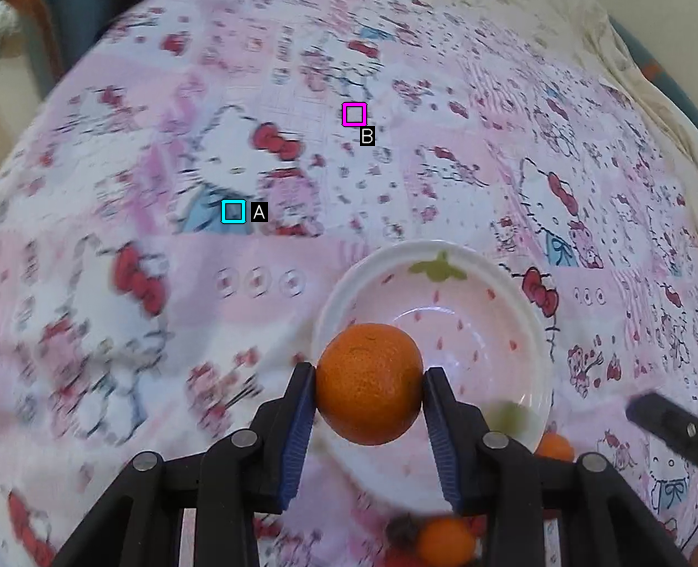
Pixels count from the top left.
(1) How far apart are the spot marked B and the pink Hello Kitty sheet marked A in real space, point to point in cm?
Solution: 16.6 cm.
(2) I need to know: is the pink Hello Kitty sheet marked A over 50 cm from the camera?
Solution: No.
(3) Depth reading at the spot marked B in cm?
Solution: 30.4 cm.
